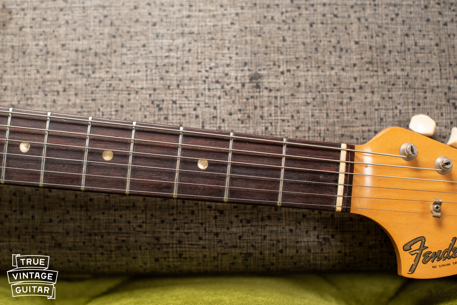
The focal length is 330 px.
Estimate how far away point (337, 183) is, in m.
0.21
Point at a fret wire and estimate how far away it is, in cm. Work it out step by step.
Position in the image: (44, 149)
Endpoints: (40, 186), (49, 112)
Apparent size = sqrt((49 - 40)^2 + (186 - 112)^2) = 75 px
True size ≈ 4.5 cm
Distance = focal length * true size / apparent size = 330 * 4.5 / 75 = 19.8 cm
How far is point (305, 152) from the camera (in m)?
0.21
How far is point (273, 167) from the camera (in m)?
0.21
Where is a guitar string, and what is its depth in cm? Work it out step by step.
Position in the image: (211, 185)
Endpoints: (0, 166), (448, 201)
Apparent size = sqrt((448 - 0)^2 + (201 - 166)^2) = 449 px
True size ≈ 27.9 cm
Distance = focal length * true size / apparent size = 330 * 27.9 / 449 = 20.5 cm
